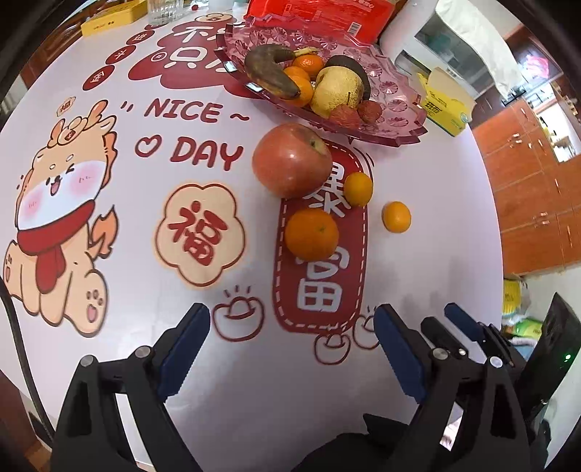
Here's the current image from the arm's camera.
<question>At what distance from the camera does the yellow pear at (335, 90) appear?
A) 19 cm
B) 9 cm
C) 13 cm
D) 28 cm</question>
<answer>A)</answer>
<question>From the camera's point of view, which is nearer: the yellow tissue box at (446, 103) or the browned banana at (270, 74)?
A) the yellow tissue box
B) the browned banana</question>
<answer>B)</answer>
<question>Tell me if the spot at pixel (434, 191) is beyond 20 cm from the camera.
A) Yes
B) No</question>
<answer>A)</answer>
